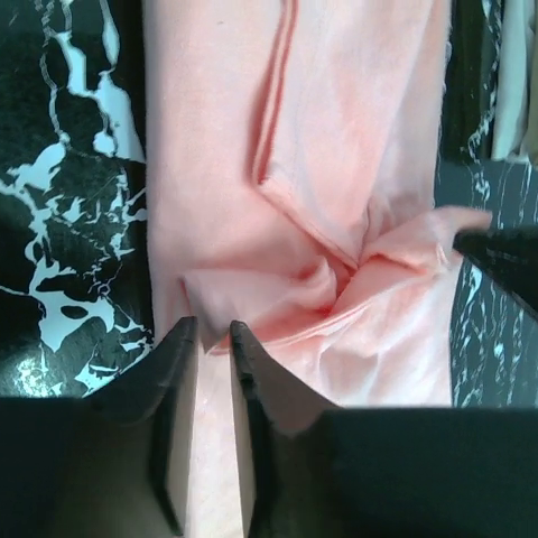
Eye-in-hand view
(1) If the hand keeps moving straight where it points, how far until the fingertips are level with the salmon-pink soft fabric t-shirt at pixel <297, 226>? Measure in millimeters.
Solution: About 59 mm.
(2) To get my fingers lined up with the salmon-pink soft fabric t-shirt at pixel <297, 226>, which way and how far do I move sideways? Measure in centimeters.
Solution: 3.7 cm to the right.
